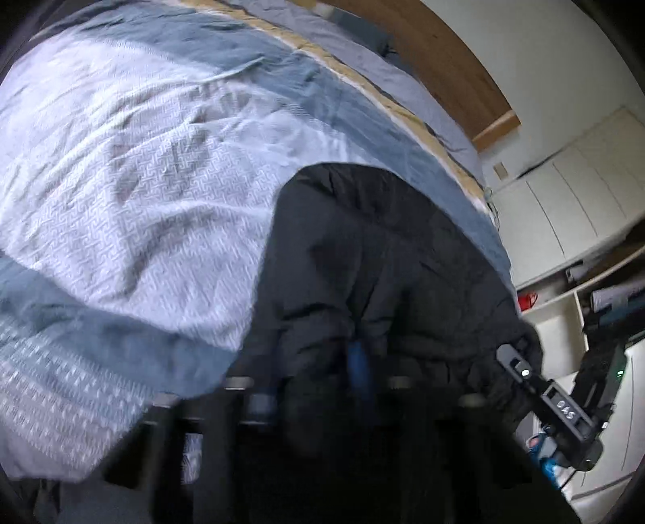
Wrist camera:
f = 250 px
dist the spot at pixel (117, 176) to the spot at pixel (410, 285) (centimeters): 24.9
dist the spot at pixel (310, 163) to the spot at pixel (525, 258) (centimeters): 168.2
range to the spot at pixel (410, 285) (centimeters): 20.0
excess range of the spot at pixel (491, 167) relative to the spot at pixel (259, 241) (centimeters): 117.5
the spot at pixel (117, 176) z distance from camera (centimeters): 12.5
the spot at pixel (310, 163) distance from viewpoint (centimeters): 25.7
